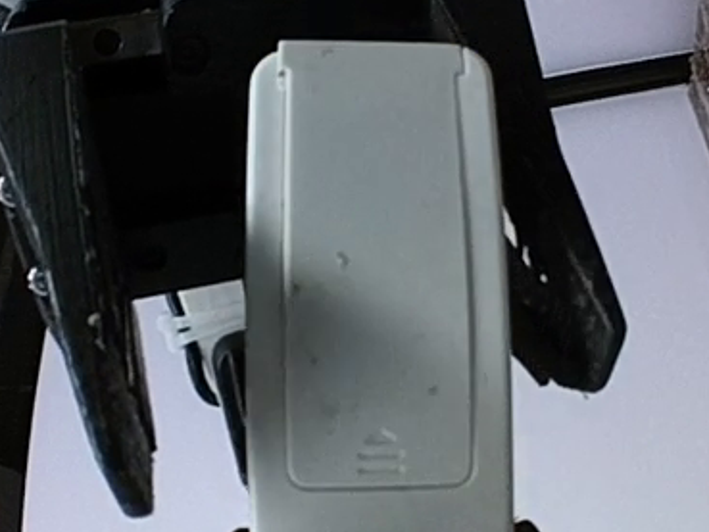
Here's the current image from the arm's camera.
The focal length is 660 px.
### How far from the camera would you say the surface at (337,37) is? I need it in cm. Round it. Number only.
12

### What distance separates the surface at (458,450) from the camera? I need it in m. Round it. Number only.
0.08

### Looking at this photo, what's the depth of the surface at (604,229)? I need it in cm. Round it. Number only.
73

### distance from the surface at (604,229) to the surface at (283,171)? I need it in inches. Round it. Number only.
28

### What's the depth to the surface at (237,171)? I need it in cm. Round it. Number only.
14

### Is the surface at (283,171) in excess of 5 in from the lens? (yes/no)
No

